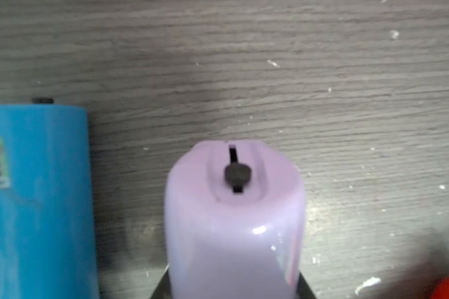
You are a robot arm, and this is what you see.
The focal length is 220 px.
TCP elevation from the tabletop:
1.5 cm
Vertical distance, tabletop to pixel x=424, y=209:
0.0 cm
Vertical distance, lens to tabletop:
10.1 cm
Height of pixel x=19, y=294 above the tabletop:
3.1 cm
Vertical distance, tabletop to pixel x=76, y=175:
1.7 cm
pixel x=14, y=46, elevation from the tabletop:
0.0 cm
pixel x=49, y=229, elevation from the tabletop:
2.6 cm
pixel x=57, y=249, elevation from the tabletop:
2.5 cm
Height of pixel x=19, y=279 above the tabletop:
3.1 cm
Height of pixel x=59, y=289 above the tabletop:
2.7 cm
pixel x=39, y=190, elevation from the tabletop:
2.6 cm
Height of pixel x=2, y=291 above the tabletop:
3.2 cm
